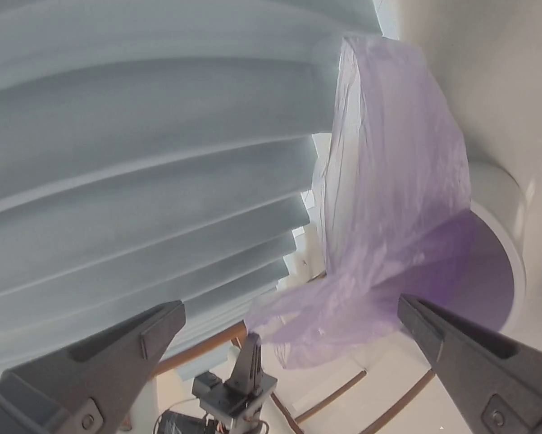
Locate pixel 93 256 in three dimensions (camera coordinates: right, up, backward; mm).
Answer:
(-316, -76, -364)

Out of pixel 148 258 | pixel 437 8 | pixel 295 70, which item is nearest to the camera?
pixel 437 8

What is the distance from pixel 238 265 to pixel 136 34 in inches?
25.81

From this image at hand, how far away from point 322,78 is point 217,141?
0.256 metres

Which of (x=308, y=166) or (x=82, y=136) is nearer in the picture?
(x=82, y=136)

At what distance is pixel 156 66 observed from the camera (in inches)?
10.64

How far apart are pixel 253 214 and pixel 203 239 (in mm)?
149

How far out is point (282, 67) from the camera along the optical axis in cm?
37.5

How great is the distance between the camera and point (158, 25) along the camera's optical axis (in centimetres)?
20.3

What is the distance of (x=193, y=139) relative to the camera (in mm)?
327

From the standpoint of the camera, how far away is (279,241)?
83.5 cm

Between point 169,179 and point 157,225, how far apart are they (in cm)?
8.6

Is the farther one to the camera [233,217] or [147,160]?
[233,217]

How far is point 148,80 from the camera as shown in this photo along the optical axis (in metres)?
0.271

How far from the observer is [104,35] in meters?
0.180

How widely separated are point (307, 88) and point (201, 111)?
0.214 metres

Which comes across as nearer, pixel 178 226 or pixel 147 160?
pixel 147 160

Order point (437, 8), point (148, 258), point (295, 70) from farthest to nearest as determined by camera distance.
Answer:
1. point (148, 258)
2. point (295, 70)
3. point (437, 8)

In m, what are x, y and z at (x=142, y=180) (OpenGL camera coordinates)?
(-0.231, 0.061, -0.389)

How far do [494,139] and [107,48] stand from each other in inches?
21.03

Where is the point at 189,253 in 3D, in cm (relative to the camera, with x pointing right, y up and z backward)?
(-19.6, -9.0, -55.3)

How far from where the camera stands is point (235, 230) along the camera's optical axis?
0.608 m

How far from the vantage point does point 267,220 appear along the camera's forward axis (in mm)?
660
